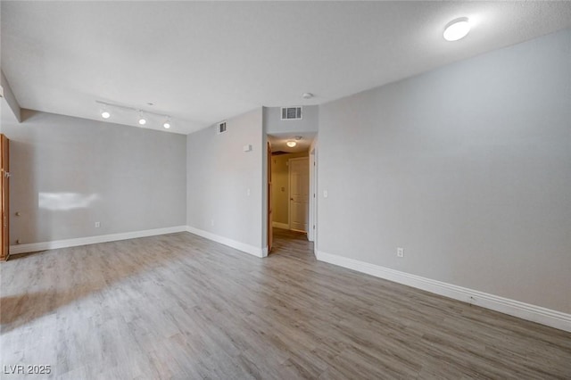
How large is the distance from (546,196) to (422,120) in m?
1.43

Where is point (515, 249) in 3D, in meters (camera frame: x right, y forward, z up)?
(2.41, 2.29, -0.62)

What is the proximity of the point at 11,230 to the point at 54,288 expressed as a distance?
263 centimetres

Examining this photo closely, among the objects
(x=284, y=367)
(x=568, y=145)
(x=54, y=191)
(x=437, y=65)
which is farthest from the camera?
(x=54, y=191)

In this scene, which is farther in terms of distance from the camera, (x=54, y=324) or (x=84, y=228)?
(x=84, y=228)

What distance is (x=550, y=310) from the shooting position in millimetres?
2123

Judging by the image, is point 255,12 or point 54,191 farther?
point 54,191

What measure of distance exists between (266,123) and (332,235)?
2.39 metres

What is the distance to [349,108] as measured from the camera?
3557 millimetres

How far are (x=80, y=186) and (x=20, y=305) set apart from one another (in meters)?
3.22

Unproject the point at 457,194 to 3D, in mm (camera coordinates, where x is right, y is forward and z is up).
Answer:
(2058, 2619, -48)

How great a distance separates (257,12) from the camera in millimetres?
1869

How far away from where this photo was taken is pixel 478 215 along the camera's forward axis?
248 cm

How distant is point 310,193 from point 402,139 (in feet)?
9.30

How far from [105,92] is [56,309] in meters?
3.06

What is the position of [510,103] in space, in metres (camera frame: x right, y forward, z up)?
(2.38, 2.31, 0.92)

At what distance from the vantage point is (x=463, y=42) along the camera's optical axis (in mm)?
2230

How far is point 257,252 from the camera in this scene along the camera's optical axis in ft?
13.8

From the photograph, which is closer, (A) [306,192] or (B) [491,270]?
(B) [491,270]

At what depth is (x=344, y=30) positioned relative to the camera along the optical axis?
206 centimetres

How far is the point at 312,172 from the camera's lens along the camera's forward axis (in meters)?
5.27

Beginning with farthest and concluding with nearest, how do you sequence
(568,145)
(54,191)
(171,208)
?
(171,208) → (54,191) → (568,145)

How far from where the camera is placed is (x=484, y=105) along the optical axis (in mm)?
2449
